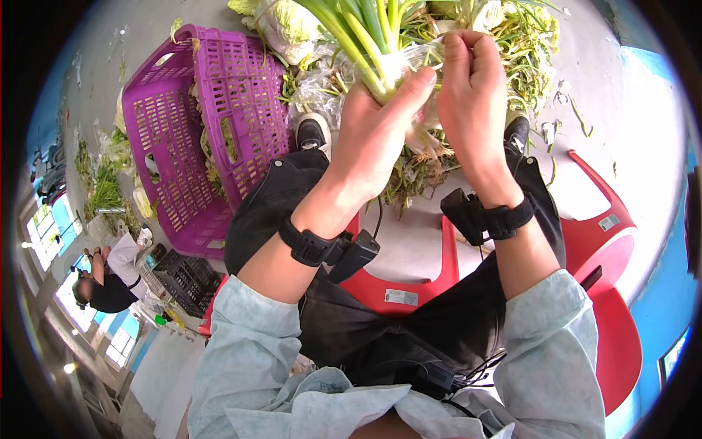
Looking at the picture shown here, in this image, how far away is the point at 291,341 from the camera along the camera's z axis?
0.860 ft

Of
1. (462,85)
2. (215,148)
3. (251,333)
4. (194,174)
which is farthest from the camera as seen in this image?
(194,174)

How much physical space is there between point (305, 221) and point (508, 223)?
0.646 ft

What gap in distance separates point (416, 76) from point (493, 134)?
0.083 metres

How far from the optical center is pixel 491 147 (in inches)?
6.47

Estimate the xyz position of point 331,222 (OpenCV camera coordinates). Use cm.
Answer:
(-2.7, -0.1, 21.5)

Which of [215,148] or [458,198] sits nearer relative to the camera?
[458,198]

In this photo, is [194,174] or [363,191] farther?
[194,174]

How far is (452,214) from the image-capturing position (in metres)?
0.240

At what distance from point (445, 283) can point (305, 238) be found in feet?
1.485

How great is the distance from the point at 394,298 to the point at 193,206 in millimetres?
795

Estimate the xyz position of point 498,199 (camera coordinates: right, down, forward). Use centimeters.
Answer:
(12.9, -2.3, 18.1)

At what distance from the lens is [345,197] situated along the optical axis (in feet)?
0.658

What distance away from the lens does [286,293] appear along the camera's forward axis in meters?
0.234

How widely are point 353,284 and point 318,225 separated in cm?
32.3

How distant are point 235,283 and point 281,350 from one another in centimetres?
10.2

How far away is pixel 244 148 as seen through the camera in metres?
0.468

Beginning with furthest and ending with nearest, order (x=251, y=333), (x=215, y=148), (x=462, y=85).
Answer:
(x=215, y=148) > (x=251, y=333) > (x=462, y=85)

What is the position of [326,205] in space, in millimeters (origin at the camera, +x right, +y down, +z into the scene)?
(-30, -17, 203)

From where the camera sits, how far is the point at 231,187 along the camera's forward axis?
17.14 inches

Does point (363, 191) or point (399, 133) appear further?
point (363, 191)

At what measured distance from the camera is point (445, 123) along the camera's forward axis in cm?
17.5

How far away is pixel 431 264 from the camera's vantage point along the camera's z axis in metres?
0.951
